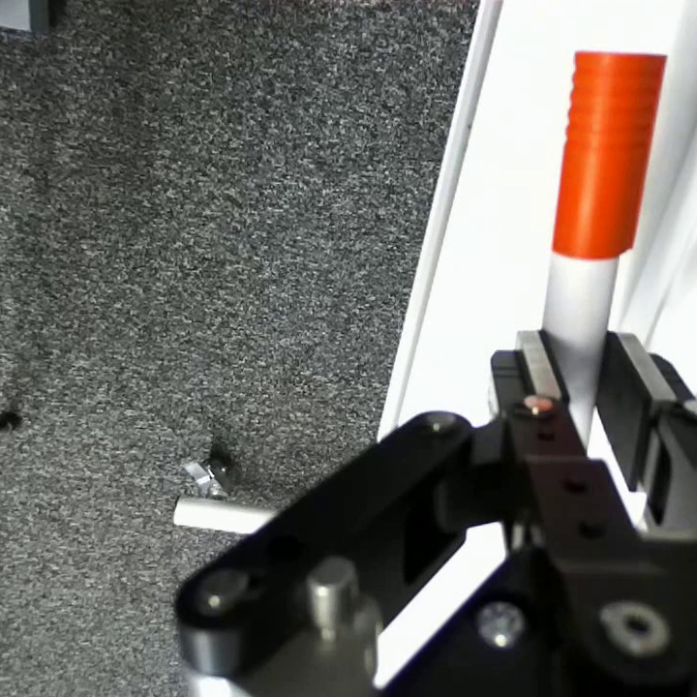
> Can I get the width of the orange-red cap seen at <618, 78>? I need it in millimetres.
Just about 18 millimetres.
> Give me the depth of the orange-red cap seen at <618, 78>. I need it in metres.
Roughly 0.141 metres from the viewpoint.
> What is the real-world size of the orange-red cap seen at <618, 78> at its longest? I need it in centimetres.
4.5 centimetres end to end.
